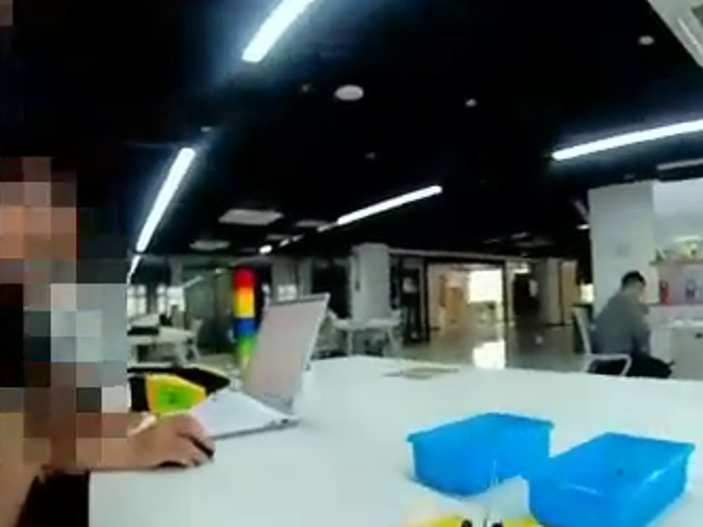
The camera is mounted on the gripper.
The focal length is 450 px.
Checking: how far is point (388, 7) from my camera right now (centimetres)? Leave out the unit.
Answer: 238.3
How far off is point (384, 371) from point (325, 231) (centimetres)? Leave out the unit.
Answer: 427.6
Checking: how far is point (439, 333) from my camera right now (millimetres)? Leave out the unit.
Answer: 4736
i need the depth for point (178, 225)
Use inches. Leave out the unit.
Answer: 229.6
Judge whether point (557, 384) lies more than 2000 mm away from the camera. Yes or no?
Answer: no
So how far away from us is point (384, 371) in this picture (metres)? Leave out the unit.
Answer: 1.421
